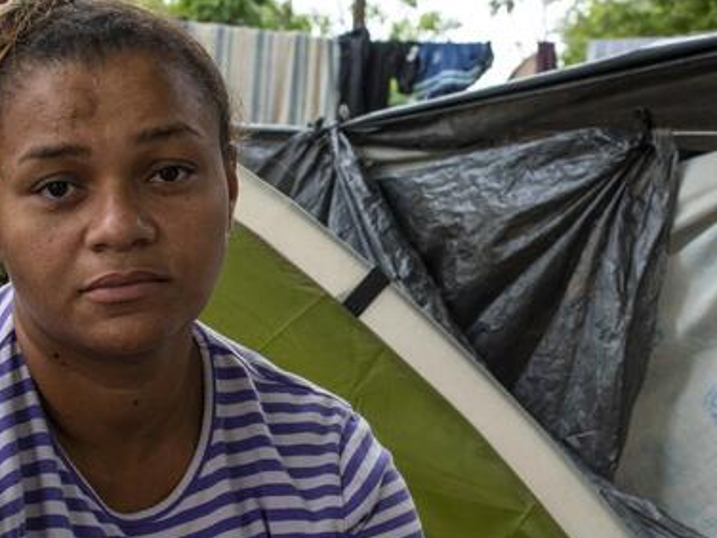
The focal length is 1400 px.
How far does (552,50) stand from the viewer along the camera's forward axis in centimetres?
637

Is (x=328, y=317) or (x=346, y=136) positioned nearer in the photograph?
(x=328, y=317)

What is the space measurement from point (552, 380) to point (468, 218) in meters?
0.41

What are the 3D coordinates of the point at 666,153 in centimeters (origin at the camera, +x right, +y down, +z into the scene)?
(67, -25, 304)

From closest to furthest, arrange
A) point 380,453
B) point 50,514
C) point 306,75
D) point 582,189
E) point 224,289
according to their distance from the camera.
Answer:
point 50,514 < point 380,453 < point 224,289 < point 582,189 < point 306,75

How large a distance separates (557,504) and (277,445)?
815 millimetres

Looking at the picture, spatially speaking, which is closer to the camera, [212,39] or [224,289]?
[224,289]

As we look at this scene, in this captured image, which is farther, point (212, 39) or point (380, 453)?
point (212, 39)

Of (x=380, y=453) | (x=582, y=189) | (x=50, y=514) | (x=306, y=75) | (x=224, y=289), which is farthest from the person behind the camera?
(x=306, y=75)

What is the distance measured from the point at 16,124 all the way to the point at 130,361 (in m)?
0.23

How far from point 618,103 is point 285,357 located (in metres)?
1.31

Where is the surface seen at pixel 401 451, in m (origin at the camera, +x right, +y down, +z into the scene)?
(0.06, 0.26, 1.98)

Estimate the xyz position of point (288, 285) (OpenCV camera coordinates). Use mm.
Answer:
(-107, 25, 2156)

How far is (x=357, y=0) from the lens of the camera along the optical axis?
7.48 meters

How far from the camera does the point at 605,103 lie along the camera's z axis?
122 inches

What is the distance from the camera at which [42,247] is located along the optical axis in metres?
1.22

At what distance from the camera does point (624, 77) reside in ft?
9.94

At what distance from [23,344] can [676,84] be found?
81.9 inches

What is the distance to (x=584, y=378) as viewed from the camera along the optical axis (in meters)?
2.95

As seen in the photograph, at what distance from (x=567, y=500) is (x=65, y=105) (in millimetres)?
1116

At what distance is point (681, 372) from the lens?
2.99m

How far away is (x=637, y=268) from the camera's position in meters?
2.98

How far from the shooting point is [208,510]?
127 centimetres
